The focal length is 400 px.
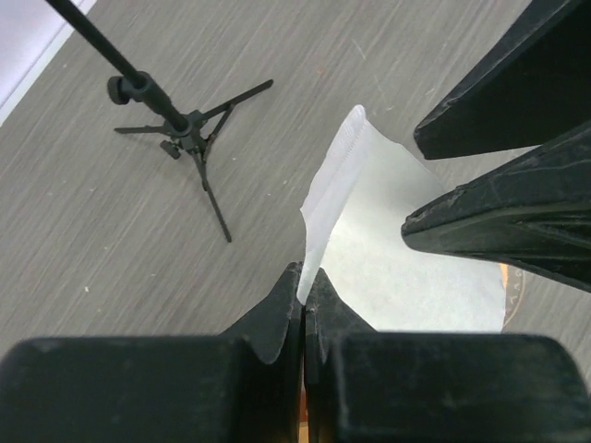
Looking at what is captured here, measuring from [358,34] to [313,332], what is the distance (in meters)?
0.454

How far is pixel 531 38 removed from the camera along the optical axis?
87 millimetres

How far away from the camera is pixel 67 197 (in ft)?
1.521

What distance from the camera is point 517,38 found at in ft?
0.302

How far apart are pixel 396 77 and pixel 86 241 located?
15.56 inches

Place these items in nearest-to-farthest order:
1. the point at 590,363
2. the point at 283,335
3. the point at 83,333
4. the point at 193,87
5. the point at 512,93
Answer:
1. the point at 283,335
2. the point at 512,93
3. the point at 590,363
4. the point at 83,333
5. the point at 193,87

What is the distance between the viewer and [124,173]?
0.462 m

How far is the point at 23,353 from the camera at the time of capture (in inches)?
1.35

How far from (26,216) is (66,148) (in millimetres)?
90

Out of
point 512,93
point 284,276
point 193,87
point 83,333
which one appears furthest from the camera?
point 193,87

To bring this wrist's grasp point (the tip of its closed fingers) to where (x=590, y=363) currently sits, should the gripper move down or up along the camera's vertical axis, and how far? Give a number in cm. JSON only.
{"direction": "down", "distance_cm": 12.1}

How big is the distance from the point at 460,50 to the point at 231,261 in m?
0.350

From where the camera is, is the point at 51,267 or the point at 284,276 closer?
the point at 284,276

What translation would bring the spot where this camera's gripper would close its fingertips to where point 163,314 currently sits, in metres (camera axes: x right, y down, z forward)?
(-0.143, 0.080, 0.281)

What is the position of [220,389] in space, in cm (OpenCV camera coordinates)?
(-0.6, 1.3, 3.2)

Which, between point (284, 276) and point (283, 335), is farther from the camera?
point (284, 276)

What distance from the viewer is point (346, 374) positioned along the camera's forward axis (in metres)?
0.033

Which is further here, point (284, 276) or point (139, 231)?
point (139, 231)

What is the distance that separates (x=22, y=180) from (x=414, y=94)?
46.2 centimetres

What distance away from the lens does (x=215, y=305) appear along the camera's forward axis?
1.399ft

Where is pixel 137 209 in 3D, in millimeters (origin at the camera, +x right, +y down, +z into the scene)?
(-177, -13, 453)

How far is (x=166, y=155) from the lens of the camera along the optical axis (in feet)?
1.510

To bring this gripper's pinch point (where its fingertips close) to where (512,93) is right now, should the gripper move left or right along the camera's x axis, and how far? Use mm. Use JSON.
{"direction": "right", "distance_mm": 53}

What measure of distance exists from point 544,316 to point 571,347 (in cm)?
3.9

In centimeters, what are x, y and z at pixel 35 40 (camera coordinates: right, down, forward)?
(-31.4, -22.0, 49.1)

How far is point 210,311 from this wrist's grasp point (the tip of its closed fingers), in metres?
0.302

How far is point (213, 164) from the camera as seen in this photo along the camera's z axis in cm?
45.3
